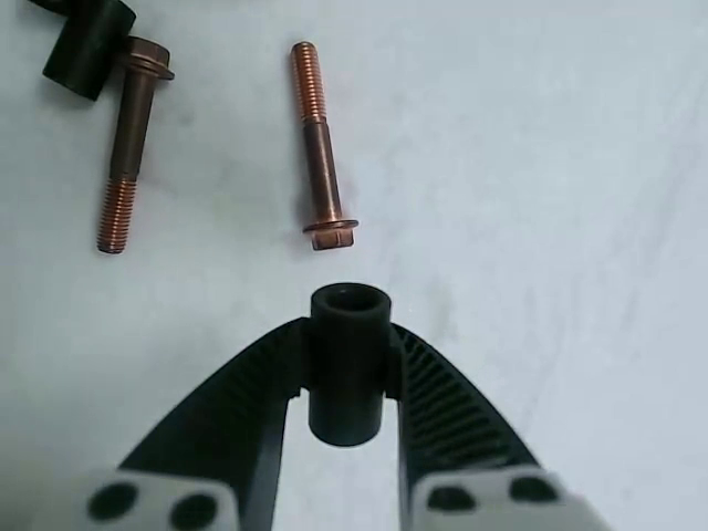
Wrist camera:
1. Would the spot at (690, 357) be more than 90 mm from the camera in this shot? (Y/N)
Y
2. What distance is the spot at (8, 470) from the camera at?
Looks like 188 mm.
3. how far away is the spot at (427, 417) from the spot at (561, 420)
About 133 mm, straight-line.
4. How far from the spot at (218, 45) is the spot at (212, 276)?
It comes to 85 mm.
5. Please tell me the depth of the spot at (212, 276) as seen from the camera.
The spot at (212, 276) sits about 190 mm away.
